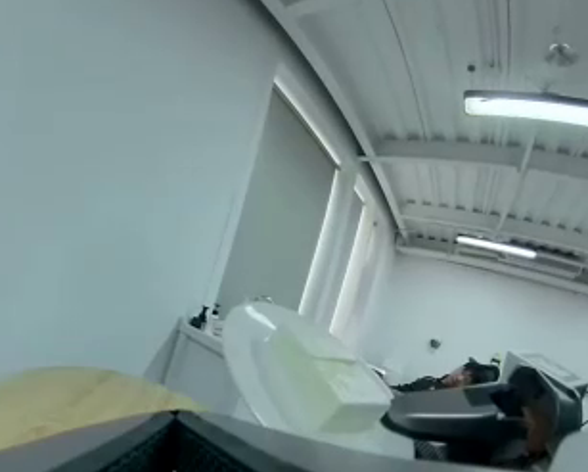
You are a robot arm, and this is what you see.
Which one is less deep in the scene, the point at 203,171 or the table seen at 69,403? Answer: table seen at 69,403
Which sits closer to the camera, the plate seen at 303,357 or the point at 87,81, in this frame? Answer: plate seen at 303,357
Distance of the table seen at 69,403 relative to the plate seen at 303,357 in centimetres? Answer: 61.0
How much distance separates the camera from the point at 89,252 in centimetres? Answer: 90.0
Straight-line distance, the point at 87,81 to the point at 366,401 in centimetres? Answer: 123.1
